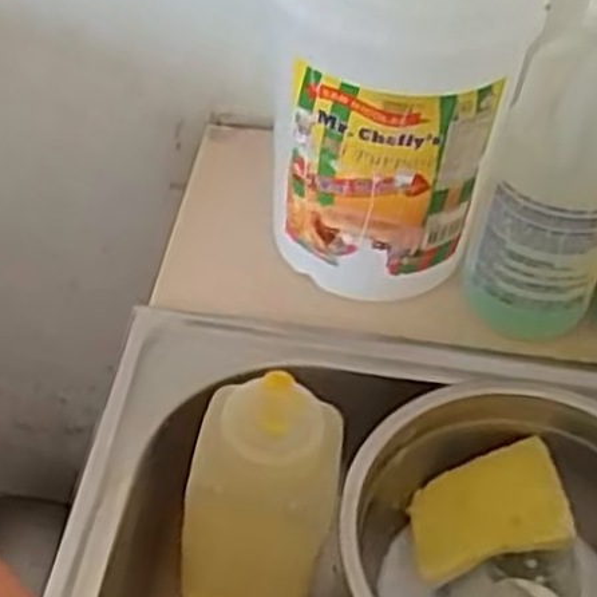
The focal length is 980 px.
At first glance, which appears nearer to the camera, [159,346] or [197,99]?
[159,346]

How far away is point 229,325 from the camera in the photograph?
63.7 cm

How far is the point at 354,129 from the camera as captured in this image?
56.2cm

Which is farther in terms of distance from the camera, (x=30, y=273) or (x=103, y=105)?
(x=30, y=273)

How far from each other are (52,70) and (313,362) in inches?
13.92

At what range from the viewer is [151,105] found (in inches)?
31.78

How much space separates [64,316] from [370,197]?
1.639 feet

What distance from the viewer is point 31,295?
980mm

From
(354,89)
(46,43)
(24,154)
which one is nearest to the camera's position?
(354,89)

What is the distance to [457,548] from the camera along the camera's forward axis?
24.04 inches

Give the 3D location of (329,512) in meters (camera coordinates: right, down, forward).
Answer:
(0.017, 0.116, 0.532)

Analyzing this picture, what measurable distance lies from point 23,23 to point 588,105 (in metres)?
0.453

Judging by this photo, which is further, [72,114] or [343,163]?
[72,114]

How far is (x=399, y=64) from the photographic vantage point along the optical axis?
523 mm

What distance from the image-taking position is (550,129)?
1.913ft

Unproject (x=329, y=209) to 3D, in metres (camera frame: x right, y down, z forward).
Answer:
(0.020, -0.056, 0.614)

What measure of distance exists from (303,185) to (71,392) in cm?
58.3

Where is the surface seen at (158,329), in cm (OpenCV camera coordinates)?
(-8.9, 2.0, 62.4)

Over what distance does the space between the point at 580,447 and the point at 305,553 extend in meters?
0.200

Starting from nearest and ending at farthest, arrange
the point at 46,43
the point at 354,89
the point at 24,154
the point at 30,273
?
the point at 354,89 < the point at 46,43 < the point at 24,154 < the point at 30,273

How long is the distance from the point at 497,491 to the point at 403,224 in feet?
0.597

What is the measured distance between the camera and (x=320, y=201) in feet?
2.017

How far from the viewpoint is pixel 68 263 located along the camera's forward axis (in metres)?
0.943
